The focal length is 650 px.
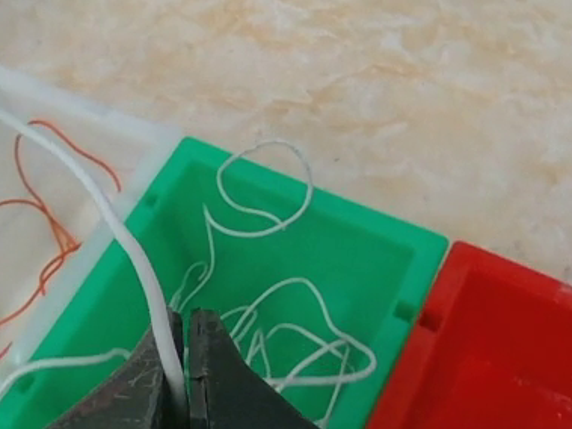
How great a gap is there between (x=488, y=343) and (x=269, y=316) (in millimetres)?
97

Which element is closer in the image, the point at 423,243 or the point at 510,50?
the point at 423,243

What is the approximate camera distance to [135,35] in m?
0.433

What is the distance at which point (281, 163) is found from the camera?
372mm

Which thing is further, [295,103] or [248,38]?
[248,38]

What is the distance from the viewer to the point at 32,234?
1.168 feet

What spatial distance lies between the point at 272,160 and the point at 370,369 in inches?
6.77

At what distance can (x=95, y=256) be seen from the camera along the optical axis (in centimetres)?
26.1

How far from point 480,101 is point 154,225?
20.8 centimetres

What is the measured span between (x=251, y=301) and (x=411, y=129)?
0.451ft

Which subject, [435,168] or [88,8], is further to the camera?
[88,8]

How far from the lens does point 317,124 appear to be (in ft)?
1.257

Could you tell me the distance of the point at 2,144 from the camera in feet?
1.078

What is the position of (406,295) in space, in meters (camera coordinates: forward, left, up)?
(0.244, -0.043, -0.029)

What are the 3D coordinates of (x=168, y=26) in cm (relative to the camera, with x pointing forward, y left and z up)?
(43.4, 8.0, 12.6)

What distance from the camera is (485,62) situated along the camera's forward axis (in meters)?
0.396

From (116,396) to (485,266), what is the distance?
0.182m

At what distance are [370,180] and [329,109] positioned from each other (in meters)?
0.054

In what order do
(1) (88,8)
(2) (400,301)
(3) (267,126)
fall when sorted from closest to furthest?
(2) (400,301)
(3) (267,126)
(1) (88,8)

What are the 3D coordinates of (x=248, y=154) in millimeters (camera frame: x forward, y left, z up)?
(377, 23, 34)

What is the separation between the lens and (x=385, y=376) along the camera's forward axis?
229 millimetres

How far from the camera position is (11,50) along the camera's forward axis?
17.21 inches

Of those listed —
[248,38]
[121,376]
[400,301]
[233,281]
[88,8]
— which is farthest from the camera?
[88,8]
